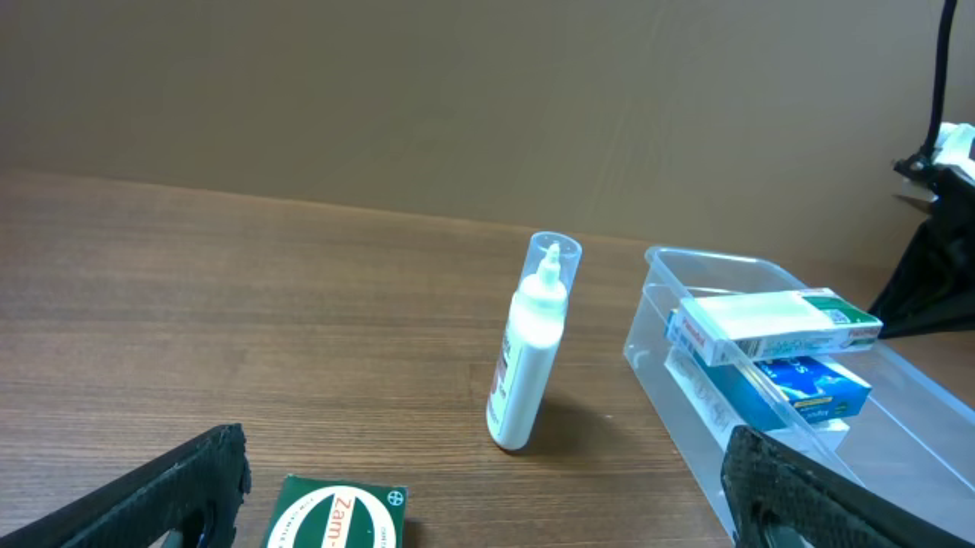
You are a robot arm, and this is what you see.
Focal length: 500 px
**Question:** Wedging a spacer between the white bottle at pixel x=540, y=302 and the green pack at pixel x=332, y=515, should it be placed just right or left of the white bottle at pixel x=540, y=302 in the image?
[1] left
[2] right
**Answer:** 1

**Question:** Suppose the photo is turned upside down. Does the green pack end up nearer the top than the white bottle at pixel x=540, y=302?
[1] no
[2] yes
**Answer:** 2

**Question:** If a person looks straight into the lens, is the white bottle at pixel x=540, y=302 on their right side relative to the green pack?
[1] no
[2] yes
**Answer:** 1

